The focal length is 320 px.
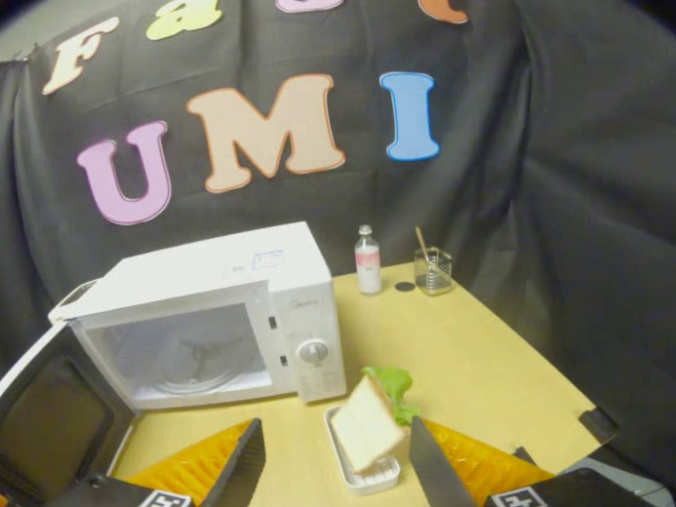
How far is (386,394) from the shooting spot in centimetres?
35.4

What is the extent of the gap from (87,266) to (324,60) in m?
0.955

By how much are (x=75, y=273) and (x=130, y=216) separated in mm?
316

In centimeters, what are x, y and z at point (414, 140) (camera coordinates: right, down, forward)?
(20.5, -35.6, 79.0)

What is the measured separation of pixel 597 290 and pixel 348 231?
0.799 m

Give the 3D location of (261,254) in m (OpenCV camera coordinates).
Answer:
(-0.120, 0.001, 0.487)

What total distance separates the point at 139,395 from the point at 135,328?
0.179 m

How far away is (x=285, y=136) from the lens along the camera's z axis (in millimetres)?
728

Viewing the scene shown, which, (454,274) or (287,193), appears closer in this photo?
(287,193)

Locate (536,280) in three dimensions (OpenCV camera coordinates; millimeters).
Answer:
(709, 82, 950)

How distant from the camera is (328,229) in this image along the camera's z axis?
2.833ft

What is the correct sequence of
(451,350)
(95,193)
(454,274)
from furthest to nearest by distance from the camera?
(454,274), (95,193), (451,350)

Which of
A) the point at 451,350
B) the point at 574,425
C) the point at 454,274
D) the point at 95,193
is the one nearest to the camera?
the point at 574,425

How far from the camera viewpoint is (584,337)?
76.3cm

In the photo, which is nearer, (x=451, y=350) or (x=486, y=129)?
(x=451, y=350)

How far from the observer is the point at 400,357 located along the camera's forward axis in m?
0.562

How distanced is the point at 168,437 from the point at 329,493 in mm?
293

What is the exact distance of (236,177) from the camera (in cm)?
74.6

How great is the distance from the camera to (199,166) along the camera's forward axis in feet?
2.345

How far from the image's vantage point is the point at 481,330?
1.995ft

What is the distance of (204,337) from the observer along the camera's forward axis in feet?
1.944

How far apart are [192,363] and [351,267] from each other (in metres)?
0.552

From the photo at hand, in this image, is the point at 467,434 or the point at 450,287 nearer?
the point at 467,434
